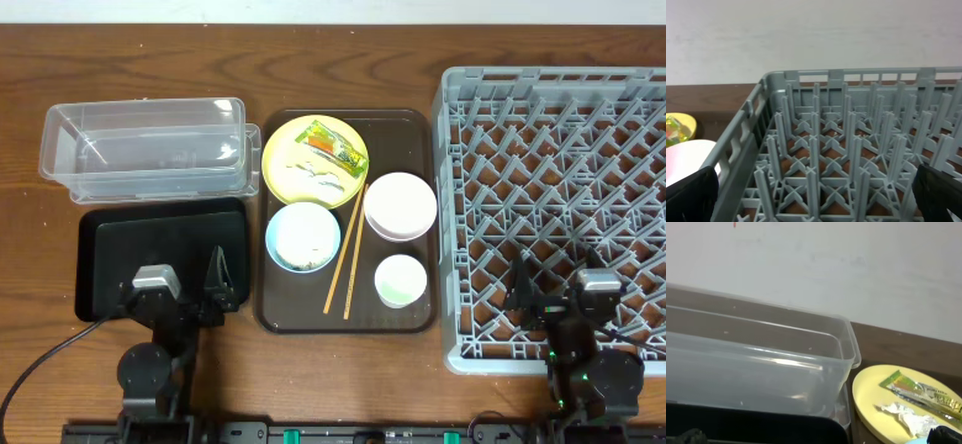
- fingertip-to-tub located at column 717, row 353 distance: 192 millimeters
